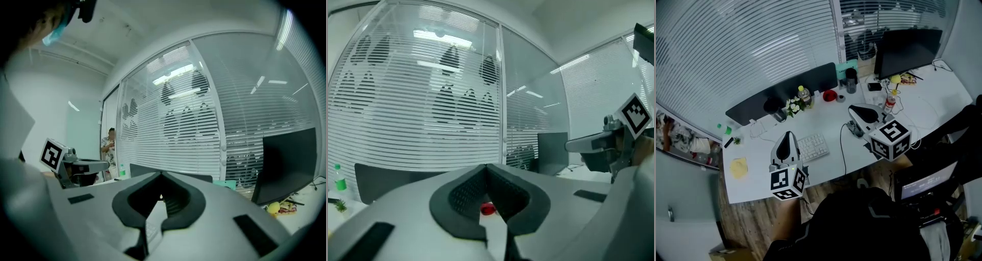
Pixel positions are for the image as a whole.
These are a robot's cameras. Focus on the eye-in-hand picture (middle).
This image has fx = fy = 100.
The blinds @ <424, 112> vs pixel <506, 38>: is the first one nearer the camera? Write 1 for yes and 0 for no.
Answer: 1
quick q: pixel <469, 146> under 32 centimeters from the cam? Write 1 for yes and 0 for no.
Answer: 0
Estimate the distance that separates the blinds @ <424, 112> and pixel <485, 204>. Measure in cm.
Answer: approximately 64.1 centimeters
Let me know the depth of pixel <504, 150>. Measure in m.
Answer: approximately 0.661 meters
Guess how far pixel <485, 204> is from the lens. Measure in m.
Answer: approximately 0.542 meters
